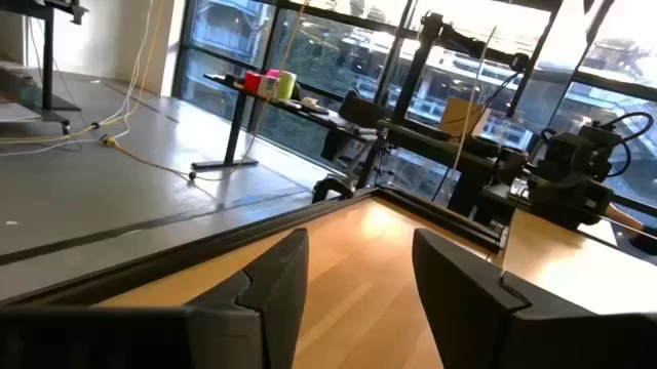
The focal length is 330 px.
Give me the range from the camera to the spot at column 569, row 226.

48.5 centimetres

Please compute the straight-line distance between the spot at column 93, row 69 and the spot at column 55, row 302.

489.3 centimetres

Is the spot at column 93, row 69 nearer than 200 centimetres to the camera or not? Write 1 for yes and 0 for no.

0

